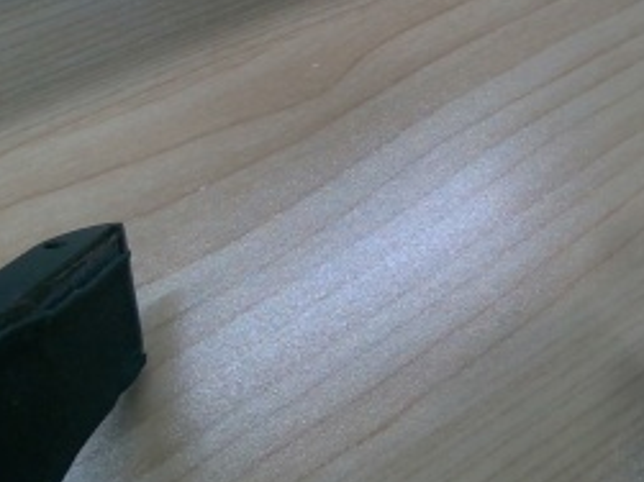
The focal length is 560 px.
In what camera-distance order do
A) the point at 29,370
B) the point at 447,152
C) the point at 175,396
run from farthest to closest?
the point at 447,152
the point at 175,396
the point at 29,370

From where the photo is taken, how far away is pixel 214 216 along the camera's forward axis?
11.5 cm

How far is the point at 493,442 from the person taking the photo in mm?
95

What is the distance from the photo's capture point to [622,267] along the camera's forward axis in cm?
10.9

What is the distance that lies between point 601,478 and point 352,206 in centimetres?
6.9

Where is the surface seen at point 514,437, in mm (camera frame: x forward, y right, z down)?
(95, 34, 35)

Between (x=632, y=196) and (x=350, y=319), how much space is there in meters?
0.069

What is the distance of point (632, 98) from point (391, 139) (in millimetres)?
61

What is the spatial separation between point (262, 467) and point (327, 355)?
22 mm

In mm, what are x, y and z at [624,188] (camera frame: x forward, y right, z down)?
(117, 67, -12)

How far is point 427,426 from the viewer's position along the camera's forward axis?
9.6 centimetres

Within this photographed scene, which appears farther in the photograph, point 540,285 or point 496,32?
point 496,32

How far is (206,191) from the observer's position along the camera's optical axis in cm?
11.7

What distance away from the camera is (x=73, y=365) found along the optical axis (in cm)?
7.3

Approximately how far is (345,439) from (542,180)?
2.72 inches

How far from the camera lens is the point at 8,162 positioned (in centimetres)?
12.0

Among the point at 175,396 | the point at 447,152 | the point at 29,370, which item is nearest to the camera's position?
the point at 29,370

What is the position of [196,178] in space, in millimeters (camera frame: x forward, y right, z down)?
(118, -26, -13)

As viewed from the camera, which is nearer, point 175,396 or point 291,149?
point 175,396

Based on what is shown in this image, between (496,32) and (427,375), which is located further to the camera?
(496,32)

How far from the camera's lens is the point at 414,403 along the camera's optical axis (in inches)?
3.86

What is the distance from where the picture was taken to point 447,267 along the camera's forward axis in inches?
4.30
